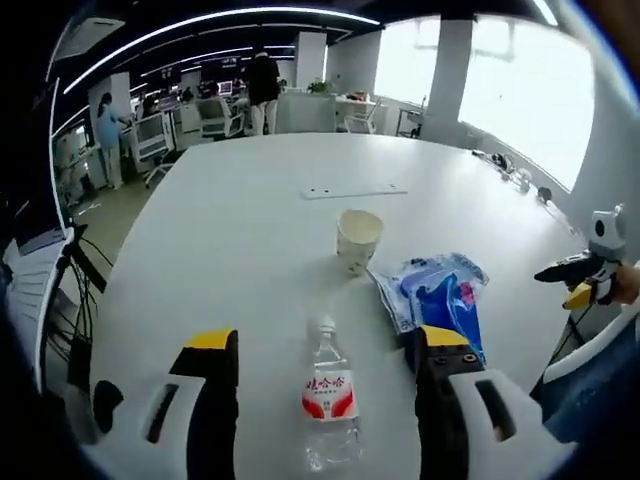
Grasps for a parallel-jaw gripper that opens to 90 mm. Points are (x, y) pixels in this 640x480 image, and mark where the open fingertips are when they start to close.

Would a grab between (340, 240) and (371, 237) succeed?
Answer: No

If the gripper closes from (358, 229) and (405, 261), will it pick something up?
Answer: No

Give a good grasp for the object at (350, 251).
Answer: [[328, 236], [384, 249]]

